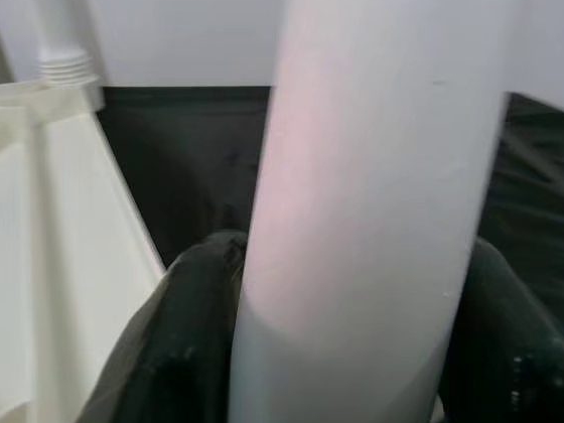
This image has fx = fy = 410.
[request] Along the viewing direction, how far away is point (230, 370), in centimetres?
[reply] About 6.5 centimetres.
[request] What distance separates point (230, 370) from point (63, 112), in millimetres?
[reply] roughly 384 millimetres
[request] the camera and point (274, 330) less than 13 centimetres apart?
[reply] Yes
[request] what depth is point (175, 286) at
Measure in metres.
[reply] Point (175, 286) sits about 0.065 metres away.
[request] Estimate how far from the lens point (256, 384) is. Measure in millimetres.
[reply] That's 62 millimetres.
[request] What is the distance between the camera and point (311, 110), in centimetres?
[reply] Approximately 5.7 centimetres.
